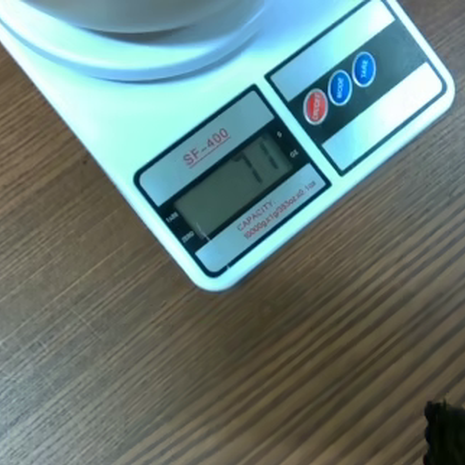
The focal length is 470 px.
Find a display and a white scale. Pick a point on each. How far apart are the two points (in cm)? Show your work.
Display: at (233, 188), depth ~ 20.0 cm
White scale: at (233, 145), depth ~ 20.1 cm
Difference across the image ~ 1.9 cm
Depth difference = 20.1 - 20.0 = 0.1 cm
Distance = sqrt(difference across the image**2 + depth difference**2) = sqrt(1.9**2 + 0.1**2) = 1.9 cm
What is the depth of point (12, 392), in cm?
20.6
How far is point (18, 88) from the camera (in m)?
0.222
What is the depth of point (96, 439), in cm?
20.5
